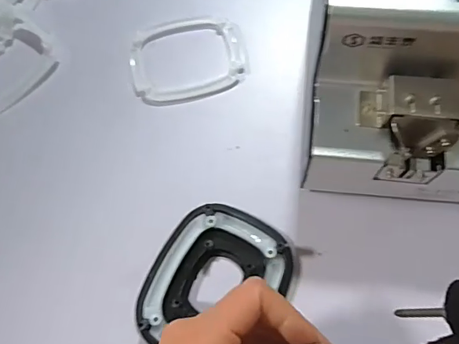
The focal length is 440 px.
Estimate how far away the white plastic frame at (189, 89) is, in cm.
39.9
